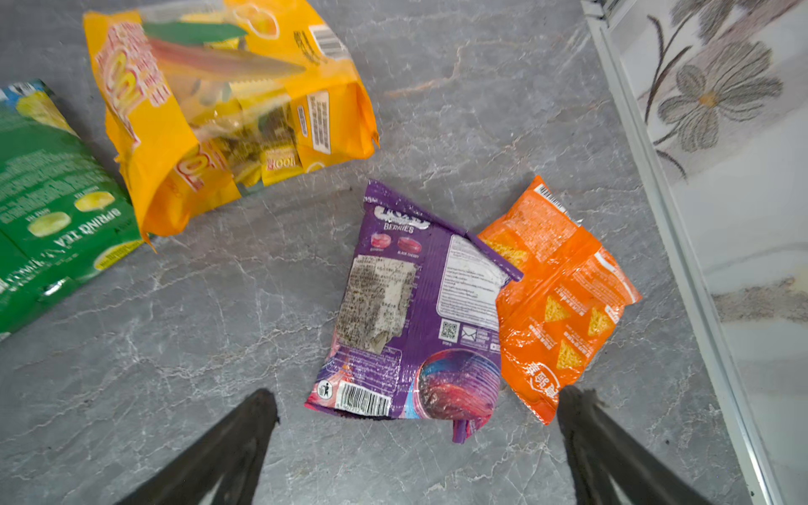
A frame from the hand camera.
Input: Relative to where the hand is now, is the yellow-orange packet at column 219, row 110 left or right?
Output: left
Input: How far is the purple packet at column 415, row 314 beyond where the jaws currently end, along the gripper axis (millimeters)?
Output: 84 millimeters
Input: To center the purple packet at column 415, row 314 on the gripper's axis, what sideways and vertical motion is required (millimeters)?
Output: right by 3 millimeters and down by 35 millimeters
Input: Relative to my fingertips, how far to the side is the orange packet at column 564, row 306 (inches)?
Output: right by 4.8 inches
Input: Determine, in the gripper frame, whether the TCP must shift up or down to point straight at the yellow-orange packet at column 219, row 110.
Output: up
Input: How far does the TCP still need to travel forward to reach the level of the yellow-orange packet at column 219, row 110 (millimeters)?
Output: 99 millimeters
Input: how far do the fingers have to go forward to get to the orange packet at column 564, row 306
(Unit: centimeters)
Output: 12.1 centimeters
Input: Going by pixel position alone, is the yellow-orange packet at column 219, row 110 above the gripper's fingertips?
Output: yes
